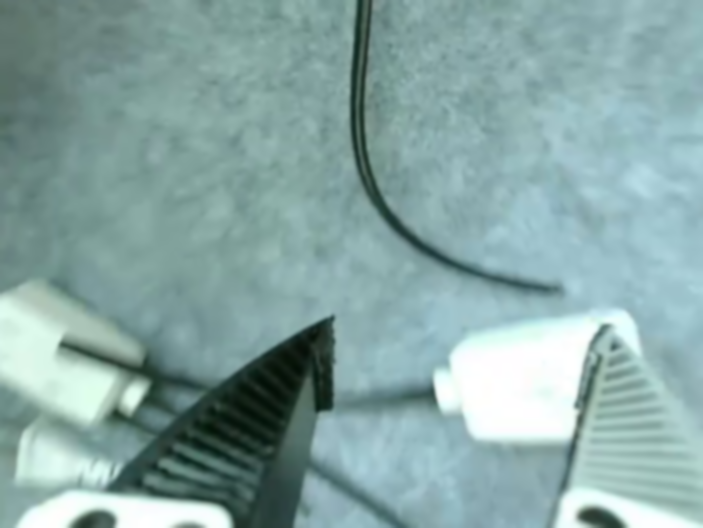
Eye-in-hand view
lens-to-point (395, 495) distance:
19.8 cm.
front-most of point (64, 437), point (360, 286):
Point (360, 286).
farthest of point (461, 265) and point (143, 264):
Point (143, 264).
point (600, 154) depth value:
15.8 cm.
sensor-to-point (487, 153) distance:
16.6 cm.
